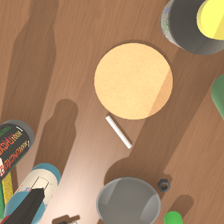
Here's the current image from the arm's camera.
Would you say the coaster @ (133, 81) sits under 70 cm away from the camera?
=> Yes
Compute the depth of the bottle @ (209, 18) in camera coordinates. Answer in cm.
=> Approx. 15 cm
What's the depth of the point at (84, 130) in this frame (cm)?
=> Approx. 36 cm
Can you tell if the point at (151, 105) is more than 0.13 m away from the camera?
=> Yes
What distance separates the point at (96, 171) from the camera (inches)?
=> Approx. 15 in
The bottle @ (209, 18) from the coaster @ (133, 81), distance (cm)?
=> Approx. 17 cm
